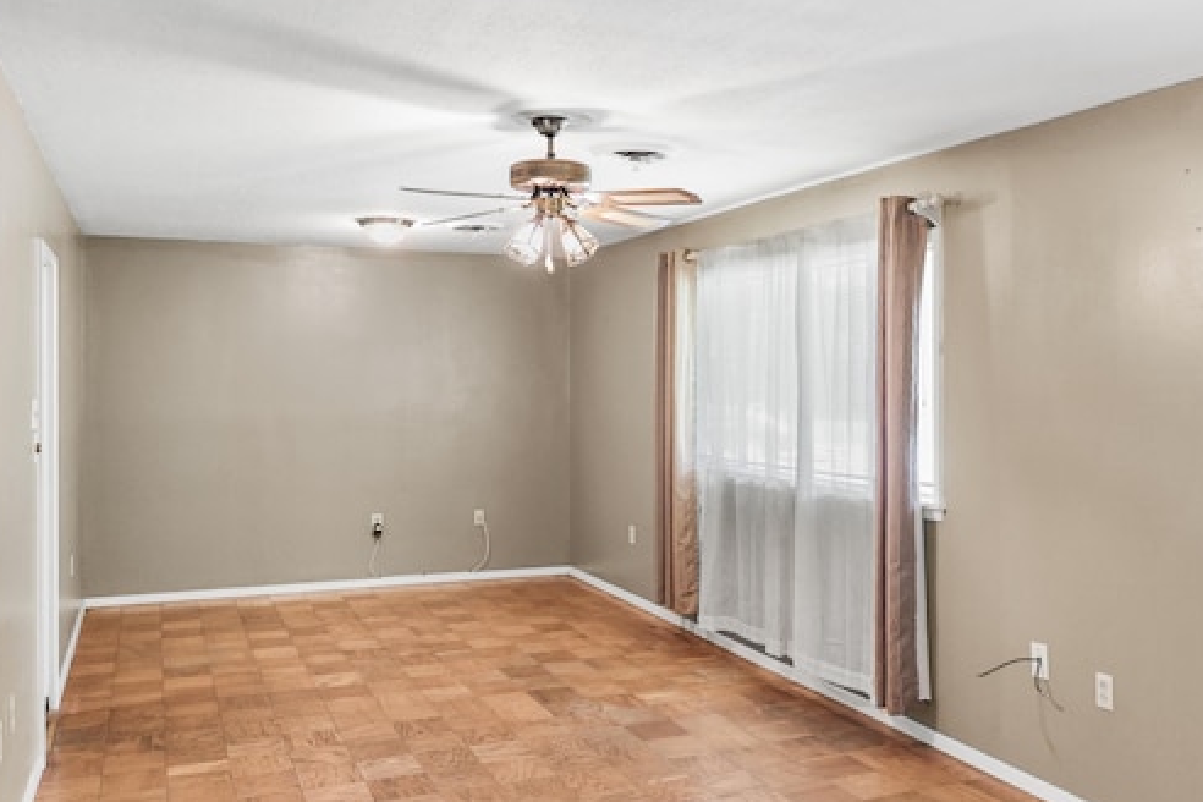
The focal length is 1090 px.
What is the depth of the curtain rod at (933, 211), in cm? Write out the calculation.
Endpoints: (910, 201), (944, 224)
Real size ≈ 15.9 cm
Apparent size = sqrt((944 - 910)^2 + (224 - 201)^2) = 41 px
Depth = focal length * real size / apparent size = 1090 * 15.9 / 41 = 422.7 cm
